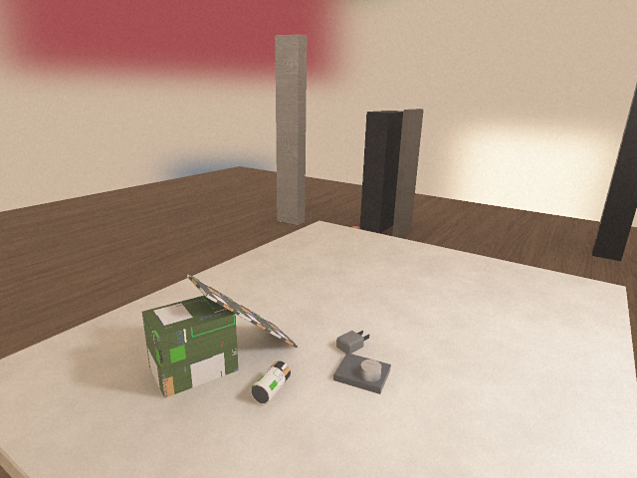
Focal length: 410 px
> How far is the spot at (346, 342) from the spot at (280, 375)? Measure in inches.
4.6
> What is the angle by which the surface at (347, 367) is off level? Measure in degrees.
0
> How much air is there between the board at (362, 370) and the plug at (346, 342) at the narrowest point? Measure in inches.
0.2
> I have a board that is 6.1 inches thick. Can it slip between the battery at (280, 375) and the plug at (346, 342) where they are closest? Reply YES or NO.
NO
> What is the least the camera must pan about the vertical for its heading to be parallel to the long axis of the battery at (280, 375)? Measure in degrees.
25
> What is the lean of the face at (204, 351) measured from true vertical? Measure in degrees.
0
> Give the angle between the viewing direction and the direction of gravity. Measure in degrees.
70
